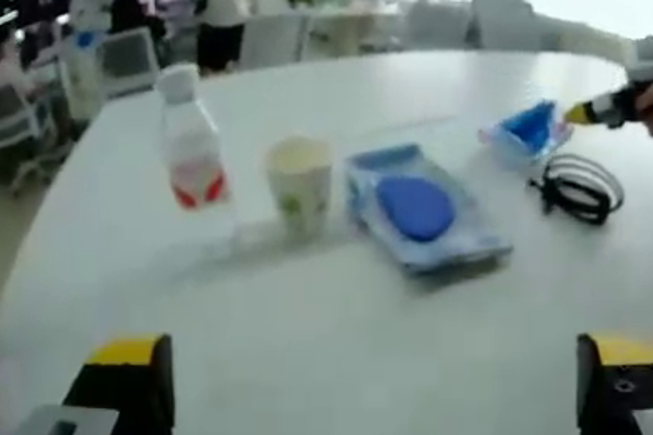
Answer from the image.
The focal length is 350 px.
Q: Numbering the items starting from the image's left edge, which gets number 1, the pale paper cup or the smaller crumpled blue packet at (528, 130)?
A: the pale paper cup
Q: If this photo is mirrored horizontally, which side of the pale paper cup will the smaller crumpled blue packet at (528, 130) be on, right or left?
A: left
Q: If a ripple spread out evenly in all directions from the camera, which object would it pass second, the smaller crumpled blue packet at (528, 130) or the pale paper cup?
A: the smaller crumpled blue packet
